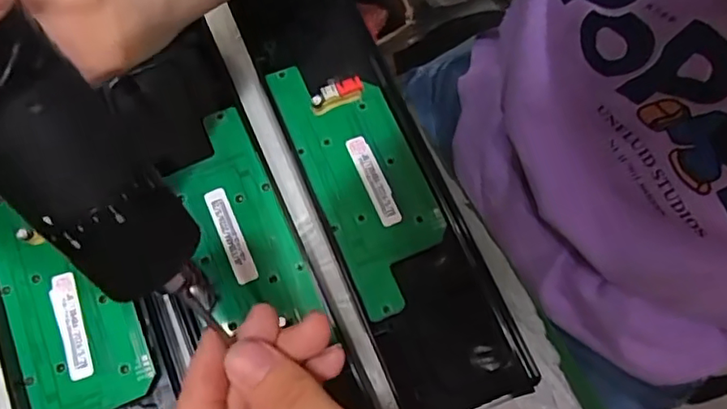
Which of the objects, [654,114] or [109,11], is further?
[654,114]

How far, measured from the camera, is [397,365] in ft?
0.877

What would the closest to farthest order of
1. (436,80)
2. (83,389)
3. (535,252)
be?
(83,389), (535,252), (436,80)

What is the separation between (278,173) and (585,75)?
16.0cm

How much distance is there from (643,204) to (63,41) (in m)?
0.259

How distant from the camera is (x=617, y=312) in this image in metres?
0.386

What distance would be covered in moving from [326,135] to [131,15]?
0.135 m

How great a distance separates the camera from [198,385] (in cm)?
18.7

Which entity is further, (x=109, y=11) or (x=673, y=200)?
(x=673, y=200)

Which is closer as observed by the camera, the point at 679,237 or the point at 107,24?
the point at 107,24

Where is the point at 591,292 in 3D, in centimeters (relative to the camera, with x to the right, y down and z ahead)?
(15.5, 6.0, 38.9)

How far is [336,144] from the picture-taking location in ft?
0.946

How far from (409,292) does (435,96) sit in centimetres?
28.0

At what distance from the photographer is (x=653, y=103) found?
256mm

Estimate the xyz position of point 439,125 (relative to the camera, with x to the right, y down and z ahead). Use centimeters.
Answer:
(6.6, -6.8, 49.1)

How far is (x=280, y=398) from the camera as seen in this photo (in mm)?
186

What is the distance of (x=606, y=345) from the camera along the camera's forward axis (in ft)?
1.385

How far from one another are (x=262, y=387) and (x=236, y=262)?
93mm

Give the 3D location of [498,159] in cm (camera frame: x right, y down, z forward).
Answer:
(9.8, -3.3, 41.2)

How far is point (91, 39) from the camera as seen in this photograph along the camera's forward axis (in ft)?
0.510

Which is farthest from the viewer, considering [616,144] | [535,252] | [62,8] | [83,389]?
[535,252]

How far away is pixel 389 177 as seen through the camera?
0.937 ft

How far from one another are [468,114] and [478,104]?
1.2 centimetres
